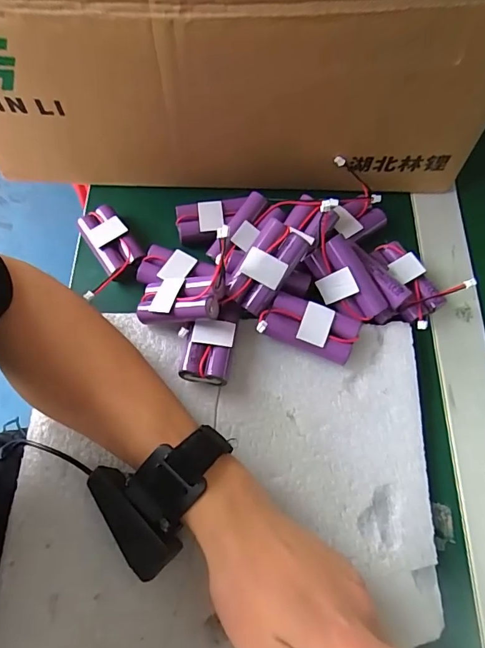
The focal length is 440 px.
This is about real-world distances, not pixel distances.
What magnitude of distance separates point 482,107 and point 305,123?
0.406ft

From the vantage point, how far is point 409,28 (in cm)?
28.4

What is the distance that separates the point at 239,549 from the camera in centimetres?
21.6

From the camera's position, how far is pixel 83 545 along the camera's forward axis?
0.888ft

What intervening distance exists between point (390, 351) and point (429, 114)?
17.3 cm

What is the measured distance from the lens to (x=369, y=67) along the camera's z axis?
314mm

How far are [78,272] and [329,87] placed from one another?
0.245m

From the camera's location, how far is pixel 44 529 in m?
0.273

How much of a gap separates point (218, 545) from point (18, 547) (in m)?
0.146

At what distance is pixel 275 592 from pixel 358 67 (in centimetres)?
32.3

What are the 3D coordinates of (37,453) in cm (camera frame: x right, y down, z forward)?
(-14.8, 9.4, 29.9)

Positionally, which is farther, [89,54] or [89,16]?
[89,54]

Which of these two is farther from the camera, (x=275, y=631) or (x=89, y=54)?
(x=89, y=54)

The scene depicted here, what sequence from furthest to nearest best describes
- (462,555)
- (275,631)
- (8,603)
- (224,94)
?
(224,94), (462,555), (8,603), (275,631)

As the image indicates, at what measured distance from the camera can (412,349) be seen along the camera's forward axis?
33.8 cm

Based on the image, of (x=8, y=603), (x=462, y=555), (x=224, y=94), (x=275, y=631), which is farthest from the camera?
(x=224, y=94)

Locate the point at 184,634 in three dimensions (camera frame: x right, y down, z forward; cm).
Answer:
(-3.7, 19.3, 25.7)

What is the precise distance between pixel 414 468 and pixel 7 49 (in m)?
0.388

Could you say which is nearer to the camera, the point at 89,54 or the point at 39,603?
the point at 39,603

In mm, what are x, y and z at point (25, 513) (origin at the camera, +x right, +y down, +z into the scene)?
(-148, 129, 278)

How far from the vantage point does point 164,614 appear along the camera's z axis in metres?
0.260

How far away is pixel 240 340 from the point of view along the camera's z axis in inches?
13.62

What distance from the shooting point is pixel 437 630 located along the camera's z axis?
10.46 inches
